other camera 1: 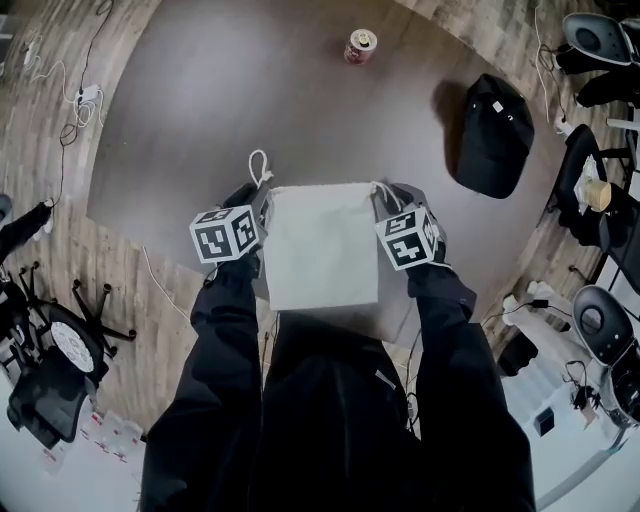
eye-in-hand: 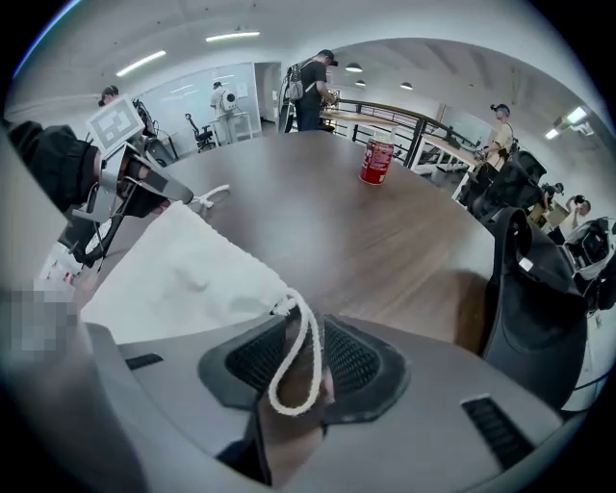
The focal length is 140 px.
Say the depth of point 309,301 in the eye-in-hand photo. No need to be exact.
13 cm, roughly.
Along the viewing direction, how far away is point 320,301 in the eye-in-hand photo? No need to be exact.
Depth: 13 cm.
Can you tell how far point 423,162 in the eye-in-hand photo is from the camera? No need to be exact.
Its depth is about 223 cm.
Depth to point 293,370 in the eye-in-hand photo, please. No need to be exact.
I'd estimate 9 cm.
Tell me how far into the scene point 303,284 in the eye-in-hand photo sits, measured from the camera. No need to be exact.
Close to 14 cm.
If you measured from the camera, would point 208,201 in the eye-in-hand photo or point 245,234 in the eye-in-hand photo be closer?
Point 245,234 in the eye-in-hand photo is the nearer one.
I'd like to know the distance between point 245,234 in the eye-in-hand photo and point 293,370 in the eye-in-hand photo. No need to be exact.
About 16 cm, straight-line.
